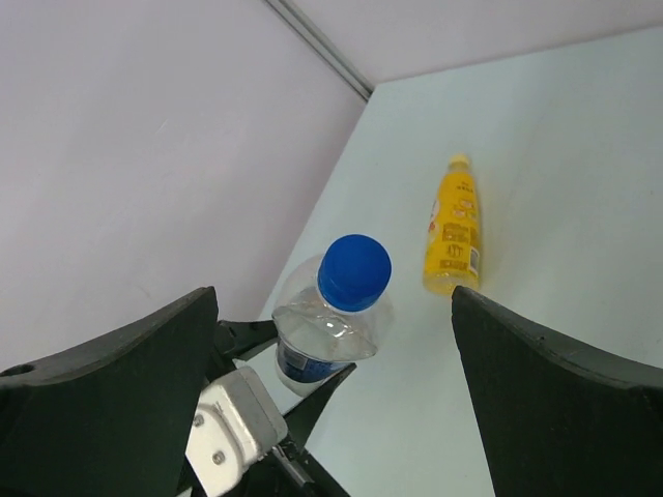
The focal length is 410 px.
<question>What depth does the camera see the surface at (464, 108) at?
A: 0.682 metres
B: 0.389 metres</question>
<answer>A</answer>
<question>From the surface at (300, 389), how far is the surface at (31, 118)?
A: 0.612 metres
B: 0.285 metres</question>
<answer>A</answer>
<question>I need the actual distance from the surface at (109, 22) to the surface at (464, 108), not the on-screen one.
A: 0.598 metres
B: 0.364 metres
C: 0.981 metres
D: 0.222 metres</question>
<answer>A</answer>
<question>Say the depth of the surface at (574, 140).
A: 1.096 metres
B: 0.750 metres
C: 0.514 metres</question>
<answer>C</answer>
